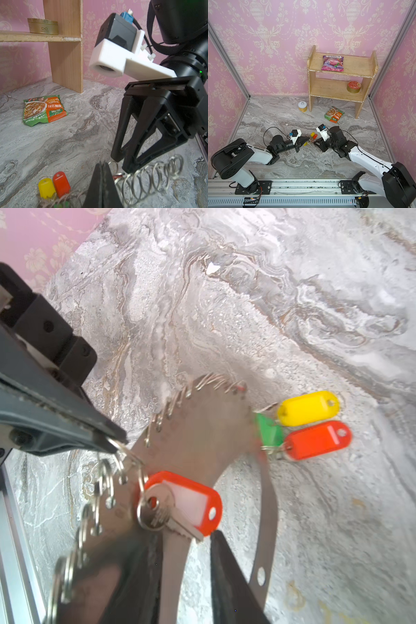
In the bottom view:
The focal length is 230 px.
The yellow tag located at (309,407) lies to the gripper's right.
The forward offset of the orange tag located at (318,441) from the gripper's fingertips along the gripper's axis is 8.5 centimeters.
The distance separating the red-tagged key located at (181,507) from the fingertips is 1.3 centimeters.
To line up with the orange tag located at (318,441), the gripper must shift right.
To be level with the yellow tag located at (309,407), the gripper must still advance 10.2 centimeters.
